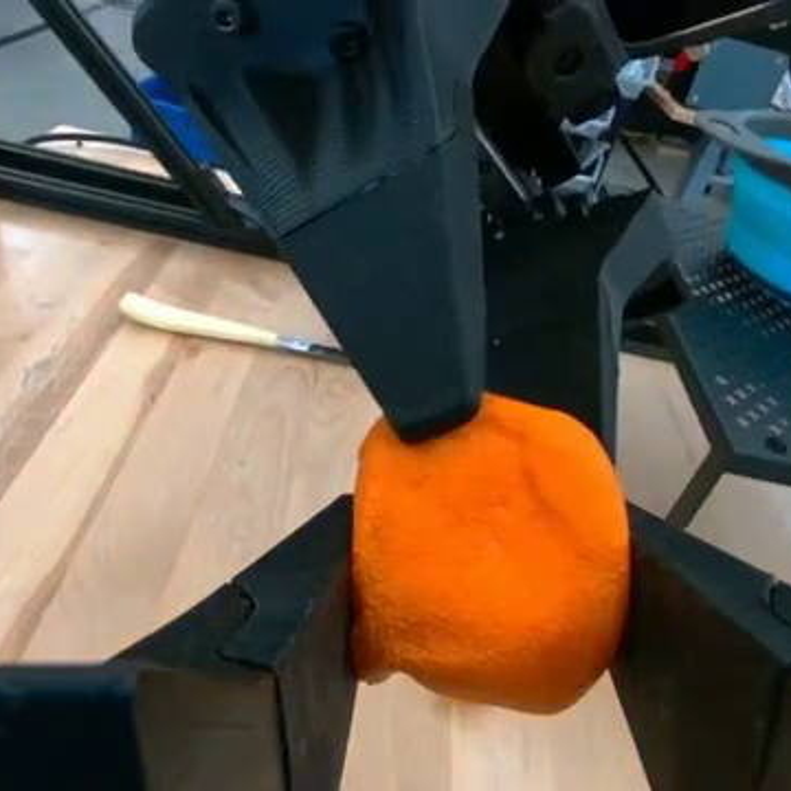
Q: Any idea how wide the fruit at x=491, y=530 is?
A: 0.034 metres
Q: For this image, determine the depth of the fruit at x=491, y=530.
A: 0.085 metres
